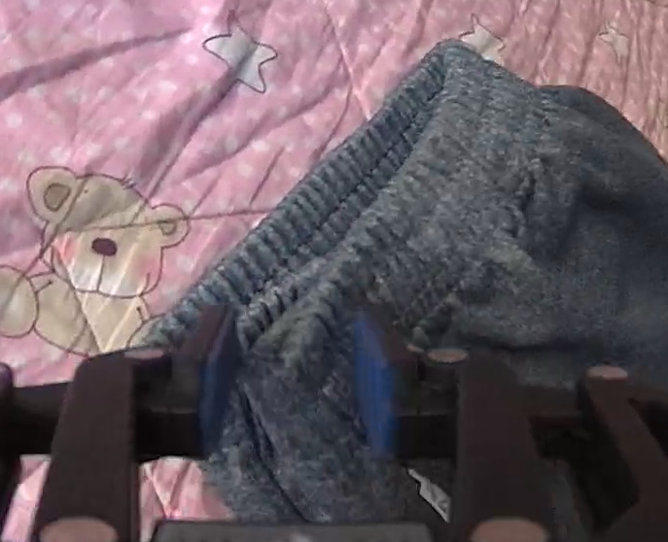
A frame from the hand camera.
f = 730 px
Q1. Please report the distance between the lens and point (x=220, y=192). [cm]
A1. 22.5 cm

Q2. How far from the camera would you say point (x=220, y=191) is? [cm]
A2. 22.5 cm

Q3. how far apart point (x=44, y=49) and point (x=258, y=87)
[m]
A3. 0.075 m

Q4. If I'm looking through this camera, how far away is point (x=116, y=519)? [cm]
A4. 6.6 cm

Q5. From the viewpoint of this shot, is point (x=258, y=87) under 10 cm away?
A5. No

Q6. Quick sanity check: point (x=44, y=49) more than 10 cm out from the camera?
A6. Yes

